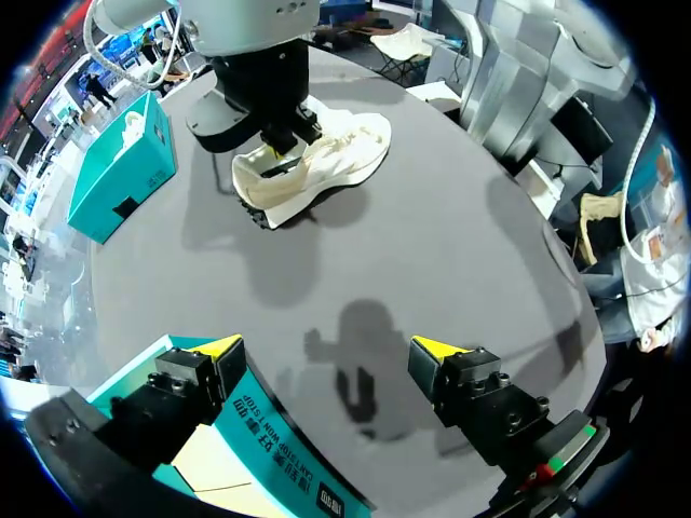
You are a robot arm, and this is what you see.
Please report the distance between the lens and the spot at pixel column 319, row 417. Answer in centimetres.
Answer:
~25.3 centimetres
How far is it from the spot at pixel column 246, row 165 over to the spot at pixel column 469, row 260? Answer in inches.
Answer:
~13.9 inches
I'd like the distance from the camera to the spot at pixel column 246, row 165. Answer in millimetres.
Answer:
~265 millimetres
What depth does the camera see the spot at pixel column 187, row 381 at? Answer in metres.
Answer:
~0.057 metres
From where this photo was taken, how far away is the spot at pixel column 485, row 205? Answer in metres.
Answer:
~0.348 metres
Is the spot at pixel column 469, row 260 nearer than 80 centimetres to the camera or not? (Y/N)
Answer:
Y
